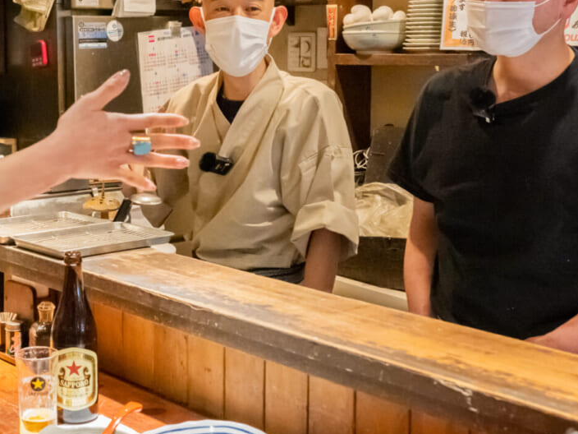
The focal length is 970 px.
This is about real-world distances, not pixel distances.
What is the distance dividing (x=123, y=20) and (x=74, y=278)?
197 cm

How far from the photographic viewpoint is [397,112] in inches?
164

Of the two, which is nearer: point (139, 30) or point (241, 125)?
point (241, 125)

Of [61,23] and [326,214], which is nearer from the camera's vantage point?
[326,214]

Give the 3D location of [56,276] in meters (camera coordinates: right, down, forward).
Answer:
(-0.54, 0.14, 2.23)

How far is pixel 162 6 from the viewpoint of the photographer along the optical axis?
4.13m

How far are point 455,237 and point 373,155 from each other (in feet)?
5.37

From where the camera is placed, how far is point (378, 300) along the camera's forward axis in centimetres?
381

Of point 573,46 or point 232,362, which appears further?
point 573,46

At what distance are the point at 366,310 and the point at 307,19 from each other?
287 cm

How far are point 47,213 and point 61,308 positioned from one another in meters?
0.78

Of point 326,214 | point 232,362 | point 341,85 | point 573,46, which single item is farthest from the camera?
point 341,85

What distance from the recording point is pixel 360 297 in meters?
3.92

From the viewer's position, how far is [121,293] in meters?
2.02

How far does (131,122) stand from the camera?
131 cm

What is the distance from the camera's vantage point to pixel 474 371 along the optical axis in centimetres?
154

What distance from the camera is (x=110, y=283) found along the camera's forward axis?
2049 mm

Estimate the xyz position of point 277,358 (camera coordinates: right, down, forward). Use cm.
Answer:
(-2, 24, 172)

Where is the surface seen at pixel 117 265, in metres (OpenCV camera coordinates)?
(-0.39, 0.11, 2.18)

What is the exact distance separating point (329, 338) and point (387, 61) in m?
2.33

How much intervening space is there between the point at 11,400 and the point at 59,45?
6.35 feet

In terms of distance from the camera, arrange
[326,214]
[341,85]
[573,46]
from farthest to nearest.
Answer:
[341,85]
[573,46]
[326,214]

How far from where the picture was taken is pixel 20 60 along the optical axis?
3845 millimetres
